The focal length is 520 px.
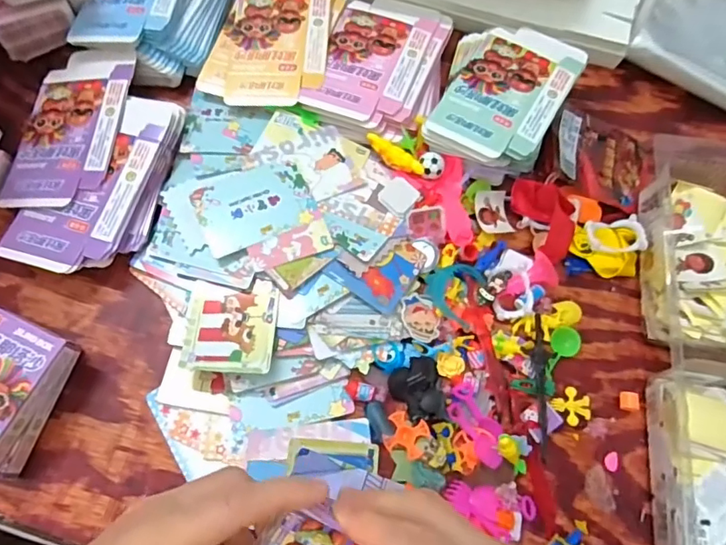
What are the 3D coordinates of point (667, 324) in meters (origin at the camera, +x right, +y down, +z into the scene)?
(0.221, 0.037, 0.389)

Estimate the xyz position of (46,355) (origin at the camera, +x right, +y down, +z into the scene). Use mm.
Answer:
(-205, 53, 328)

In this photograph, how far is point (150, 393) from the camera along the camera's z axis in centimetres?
36.6

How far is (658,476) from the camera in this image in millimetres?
365

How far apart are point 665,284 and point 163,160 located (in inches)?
15.49

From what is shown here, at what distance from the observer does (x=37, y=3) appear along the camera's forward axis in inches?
15.97

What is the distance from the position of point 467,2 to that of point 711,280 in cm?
31.6

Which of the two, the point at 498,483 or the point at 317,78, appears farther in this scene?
the point at 317,78

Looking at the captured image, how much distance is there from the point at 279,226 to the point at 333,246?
0.142ft

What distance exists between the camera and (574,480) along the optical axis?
371 mm

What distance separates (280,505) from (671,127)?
457mm

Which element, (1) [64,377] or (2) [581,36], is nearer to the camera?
(1) [64,377]

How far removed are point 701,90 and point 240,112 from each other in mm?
396

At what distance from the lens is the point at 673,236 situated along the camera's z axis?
0.41m

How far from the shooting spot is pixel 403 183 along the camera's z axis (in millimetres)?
422

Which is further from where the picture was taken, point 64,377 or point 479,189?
point 479,189

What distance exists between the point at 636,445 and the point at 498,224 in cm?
18.9

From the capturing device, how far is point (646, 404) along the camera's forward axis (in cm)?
38.7

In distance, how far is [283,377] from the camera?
0.37 m

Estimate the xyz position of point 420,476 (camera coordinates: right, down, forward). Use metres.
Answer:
(0.038, 0.139, 0.360)

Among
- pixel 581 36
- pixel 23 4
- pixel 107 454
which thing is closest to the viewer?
pixel 107 454

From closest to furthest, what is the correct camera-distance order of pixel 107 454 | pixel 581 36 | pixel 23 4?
1. pixel 107 454
2. pixel 23 4
3. pixel 581 36

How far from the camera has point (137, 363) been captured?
1.234 ft
